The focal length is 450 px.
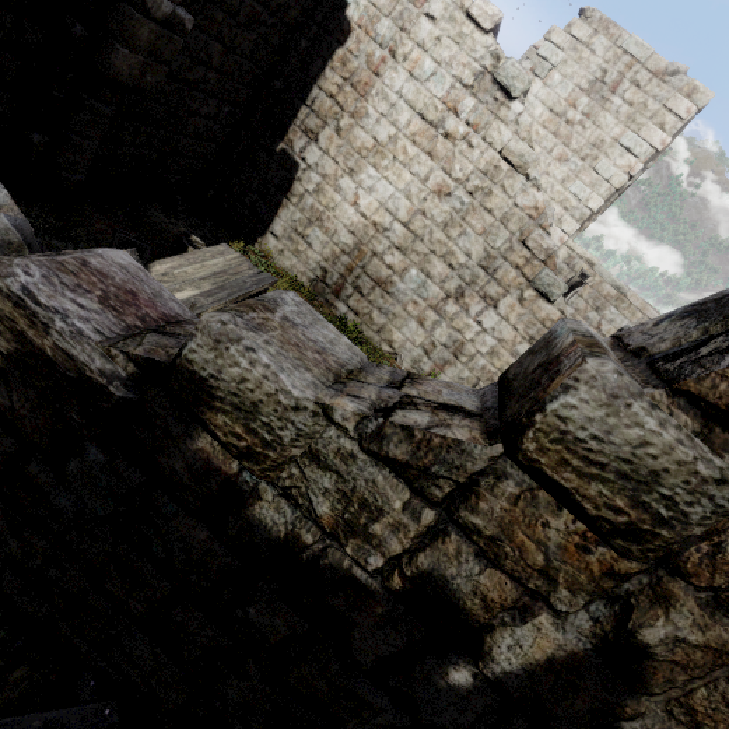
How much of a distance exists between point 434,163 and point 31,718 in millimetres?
10483

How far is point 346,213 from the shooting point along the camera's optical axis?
10717 mm

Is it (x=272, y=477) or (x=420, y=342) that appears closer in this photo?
(x=272, y=477)

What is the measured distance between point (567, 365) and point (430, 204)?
9.29 metres

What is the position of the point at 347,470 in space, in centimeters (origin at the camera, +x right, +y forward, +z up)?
(-8, 190, -45)

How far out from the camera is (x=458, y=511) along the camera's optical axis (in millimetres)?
1835

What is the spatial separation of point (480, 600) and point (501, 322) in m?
9.27

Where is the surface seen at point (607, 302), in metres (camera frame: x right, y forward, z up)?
(7.71, 14.72, 1.95)

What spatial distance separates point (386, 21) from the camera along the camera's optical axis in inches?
374

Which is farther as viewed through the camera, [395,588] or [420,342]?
[420,342]

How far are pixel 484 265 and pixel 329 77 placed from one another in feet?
18.0

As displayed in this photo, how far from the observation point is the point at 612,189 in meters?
13.2

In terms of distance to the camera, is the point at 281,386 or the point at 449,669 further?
the point at 449,669

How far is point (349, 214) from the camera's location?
10713mm

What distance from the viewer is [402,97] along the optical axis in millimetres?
9788

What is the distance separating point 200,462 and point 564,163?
14680 mm

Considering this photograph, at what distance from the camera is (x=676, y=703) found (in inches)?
72.7

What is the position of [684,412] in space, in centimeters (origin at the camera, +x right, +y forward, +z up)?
(105, 153, -16)

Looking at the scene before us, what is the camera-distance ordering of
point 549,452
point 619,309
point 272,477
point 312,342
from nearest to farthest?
point 549,452
point 272,477
point 312,342
point 619,309

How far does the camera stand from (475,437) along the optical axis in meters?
1.79

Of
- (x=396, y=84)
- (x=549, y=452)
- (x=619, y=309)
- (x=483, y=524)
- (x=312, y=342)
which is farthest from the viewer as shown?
(x=619, y=309)

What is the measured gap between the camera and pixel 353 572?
80.8 inches

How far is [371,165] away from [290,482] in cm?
975
